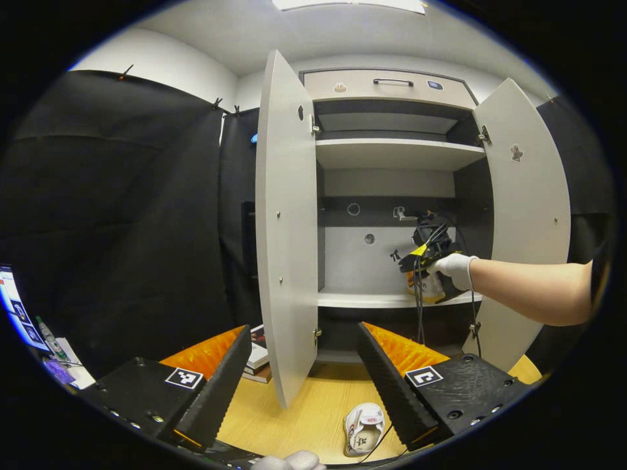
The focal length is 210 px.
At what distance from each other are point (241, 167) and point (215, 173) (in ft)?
0.455

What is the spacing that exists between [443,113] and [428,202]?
0.362m

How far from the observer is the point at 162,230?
2.330 ft

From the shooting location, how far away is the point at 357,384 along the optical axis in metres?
0.490

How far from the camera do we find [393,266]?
0.697 m

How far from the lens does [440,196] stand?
2.108 ft

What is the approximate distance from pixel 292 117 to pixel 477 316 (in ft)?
2.284

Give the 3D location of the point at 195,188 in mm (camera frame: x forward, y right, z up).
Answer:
(849, -553, 247)

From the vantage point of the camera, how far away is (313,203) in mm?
450

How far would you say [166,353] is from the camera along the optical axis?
634 mm

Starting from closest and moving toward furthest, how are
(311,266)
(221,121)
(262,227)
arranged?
(262,227) → (311,266) → (221,121)

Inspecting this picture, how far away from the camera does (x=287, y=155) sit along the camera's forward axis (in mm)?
300

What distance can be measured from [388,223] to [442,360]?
0.648 metres

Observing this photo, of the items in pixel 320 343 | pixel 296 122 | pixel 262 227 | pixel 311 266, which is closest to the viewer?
pixel 262 227

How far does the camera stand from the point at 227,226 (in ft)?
3.275

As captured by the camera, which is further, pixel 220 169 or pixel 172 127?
pixel 220 169

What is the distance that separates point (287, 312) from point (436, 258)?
0.996 feet

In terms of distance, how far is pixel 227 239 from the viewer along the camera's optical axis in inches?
39.45

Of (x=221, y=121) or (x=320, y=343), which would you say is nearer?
(x=320, y=343)

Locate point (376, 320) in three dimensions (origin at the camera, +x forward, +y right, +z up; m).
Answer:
(0.689, 0.234, -0.357)

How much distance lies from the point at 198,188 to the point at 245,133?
438mm

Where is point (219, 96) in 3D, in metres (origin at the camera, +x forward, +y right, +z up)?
(1.274, -0.793, 1.355)

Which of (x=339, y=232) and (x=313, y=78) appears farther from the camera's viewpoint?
(x=339, y=232)
